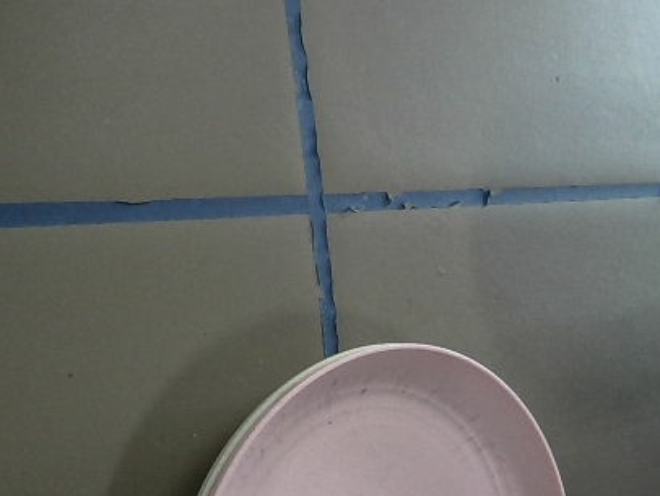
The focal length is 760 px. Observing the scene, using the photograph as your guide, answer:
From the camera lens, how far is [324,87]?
394 millimetres

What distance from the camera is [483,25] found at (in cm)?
46.9

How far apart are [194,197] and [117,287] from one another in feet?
0.18

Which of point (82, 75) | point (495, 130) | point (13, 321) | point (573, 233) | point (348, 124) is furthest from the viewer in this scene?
point (573, 233)

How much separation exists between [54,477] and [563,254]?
0.33 metres

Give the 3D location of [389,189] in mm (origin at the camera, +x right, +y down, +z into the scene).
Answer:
(32, -32, 413)

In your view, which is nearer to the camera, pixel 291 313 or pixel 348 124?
pixel 291 313

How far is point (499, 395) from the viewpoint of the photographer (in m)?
0.39

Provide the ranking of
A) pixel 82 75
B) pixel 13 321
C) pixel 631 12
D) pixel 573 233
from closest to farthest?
pixel 13 321, pixel 82 75, pixel 573 233, pixel 631 12

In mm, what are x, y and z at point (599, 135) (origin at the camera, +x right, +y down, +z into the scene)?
(181, -76, 524)

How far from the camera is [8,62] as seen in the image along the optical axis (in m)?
0.30

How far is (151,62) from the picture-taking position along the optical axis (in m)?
0.34

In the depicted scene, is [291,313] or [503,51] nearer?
[291,313]

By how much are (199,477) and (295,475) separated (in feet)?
0.15

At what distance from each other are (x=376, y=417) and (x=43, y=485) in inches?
6.21

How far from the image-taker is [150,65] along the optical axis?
1.112 ft

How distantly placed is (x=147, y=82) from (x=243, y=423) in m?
0.16

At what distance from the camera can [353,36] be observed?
1.341 ft

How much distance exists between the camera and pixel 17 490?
289 millimetres

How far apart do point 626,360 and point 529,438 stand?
150mm

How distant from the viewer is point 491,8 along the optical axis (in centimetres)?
47.4

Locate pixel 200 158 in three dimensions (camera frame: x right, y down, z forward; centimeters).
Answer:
(-6.0, -4.2, 34.9)

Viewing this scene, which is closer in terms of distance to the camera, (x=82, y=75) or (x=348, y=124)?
(x=82, y=75)
